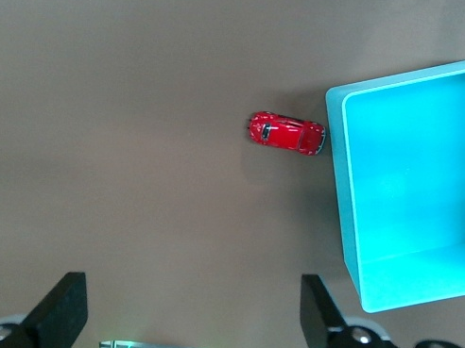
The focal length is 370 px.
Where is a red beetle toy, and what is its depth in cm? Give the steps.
Position in the image: (287, 134)
Endpoints: (248, 124), (325, 142)
Apparent size = √((325 - 248)² + (142 - 124)²) = 79 px
Physical size ≈ 11.3 cm
Depth = focal length × physical size / apparent size = 370 × 11.3 / 79 = 52.9 cm
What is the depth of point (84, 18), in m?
0.483
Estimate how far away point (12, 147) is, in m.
0.534
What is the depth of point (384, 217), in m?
0.583
